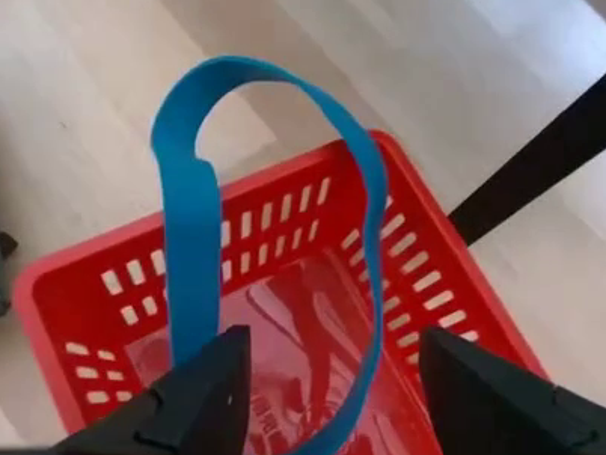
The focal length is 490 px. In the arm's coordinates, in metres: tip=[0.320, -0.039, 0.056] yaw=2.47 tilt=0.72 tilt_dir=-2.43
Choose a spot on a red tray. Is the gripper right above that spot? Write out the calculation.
Red tray: at (314, 372)
Spot straight below the gripper: (290, 384)
Gap right in the image ≈ 0.009 m
Gap up in the image ≈ 0.005 m
Image right, in the arm's axes = (cos(yaw), sin(yaw)) = (cos(2.47), sin(2.47)) = (-0.783, 0.622)
Image up, in the arm's axes = (-sin(yaw), cos(yaw)) = (-0.622, -0.783)
Move = gap right * image right + gap up * image up = 0.009 * (-0.783, 0.622) + 0.005 * (-0.622, -0.783) = (-0.010, 0.002) m
New position = tip + move = (0.320, -0.039) + (-0.010, 0.002) = (0.310, -0.037) m
Distance to move = sqrt((-0.010)^2 + 0.002^2) = 0.010 m
Lined up (within 0.02 m)? 0.010 < 0.02, so yes
